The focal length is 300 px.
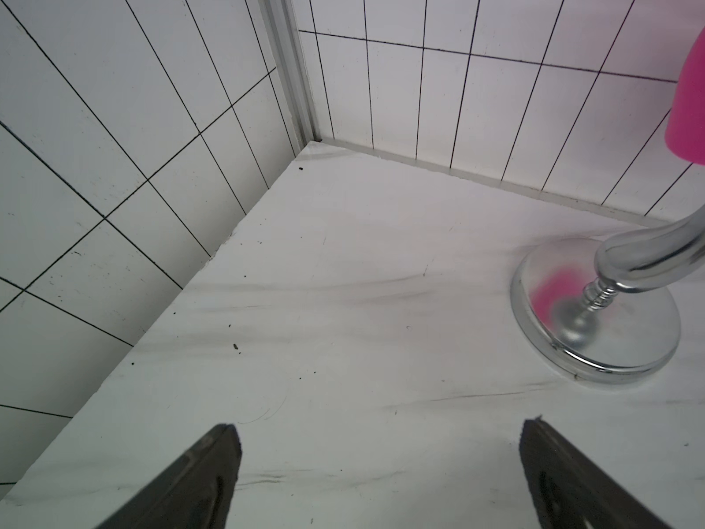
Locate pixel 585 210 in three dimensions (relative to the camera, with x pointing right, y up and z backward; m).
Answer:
(0.299, 0.065, -0.364)

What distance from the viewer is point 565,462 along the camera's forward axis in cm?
6.8

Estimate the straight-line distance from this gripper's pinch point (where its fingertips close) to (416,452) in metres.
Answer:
0.189

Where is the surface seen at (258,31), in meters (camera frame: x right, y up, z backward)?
(-0.122, 0.285, -0.395)

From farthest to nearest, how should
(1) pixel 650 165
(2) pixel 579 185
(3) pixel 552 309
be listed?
1. (2) pixel 579 185
2. (1) pixel 650 165
3. (3) pixel 552 309

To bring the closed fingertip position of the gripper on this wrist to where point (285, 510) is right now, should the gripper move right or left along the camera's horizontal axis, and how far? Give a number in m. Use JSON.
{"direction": "left", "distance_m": 0.058}

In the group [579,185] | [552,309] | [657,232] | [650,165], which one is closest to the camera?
[657,232]

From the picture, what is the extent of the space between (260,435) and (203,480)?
0.698 feet

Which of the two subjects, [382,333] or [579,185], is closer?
[382,333]

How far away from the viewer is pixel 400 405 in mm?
269

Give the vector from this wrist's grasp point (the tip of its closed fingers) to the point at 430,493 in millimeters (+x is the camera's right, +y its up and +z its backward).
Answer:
(57, -120, -137)

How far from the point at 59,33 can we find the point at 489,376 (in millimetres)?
440

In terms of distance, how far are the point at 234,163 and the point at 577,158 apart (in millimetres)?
450

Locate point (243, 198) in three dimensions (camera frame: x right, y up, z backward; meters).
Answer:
(-0.163, 0.093, -0.460)

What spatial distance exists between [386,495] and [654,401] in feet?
0.809

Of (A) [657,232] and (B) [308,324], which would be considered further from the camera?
(B) [308,324]

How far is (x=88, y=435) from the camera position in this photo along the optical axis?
286 mm

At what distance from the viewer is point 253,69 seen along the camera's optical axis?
0.406m

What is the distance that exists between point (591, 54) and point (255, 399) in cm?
45.9

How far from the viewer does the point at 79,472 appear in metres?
0.270

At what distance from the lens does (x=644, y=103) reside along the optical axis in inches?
11.40

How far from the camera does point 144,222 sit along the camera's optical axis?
0.339 metres

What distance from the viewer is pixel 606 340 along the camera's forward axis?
10.21 inches

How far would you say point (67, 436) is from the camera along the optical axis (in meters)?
0.288

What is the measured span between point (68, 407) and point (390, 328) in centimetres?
34.2

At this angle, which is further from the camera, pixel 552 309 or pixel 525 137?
pixel 525 137

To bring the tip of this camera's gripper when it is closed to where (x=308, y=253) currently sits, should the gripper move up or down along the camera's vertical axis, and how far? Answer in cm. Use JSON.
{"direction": "up", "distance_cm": 6.3}
